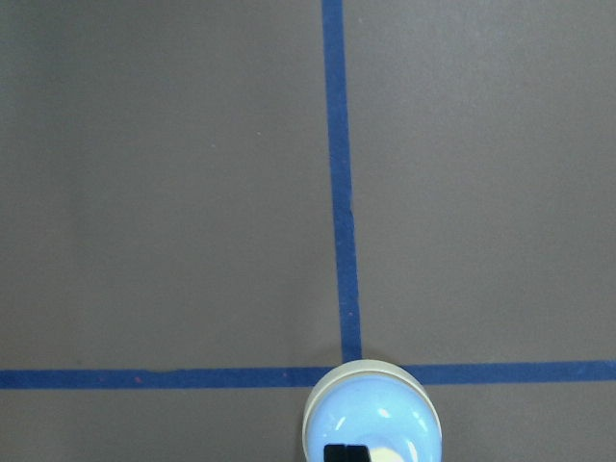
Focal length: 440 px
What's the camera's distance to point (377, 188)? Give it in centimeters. It's 22 cm away.
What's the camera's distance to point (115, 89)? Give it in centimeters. It's 22 cm away.
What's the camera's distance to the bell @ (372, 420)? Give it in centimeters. It's 18 cm away.
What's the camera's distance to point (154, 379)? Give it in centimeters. It's 22 cm away.
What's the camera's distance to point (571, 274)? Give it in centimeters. It's 21 cm away.
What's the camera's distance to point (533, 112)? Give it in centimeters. It's 21 cm away.
